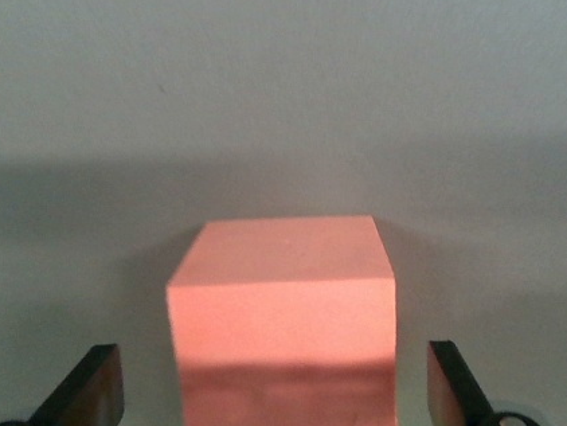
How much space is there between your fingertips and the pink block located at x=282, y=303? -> ~34 millimeters
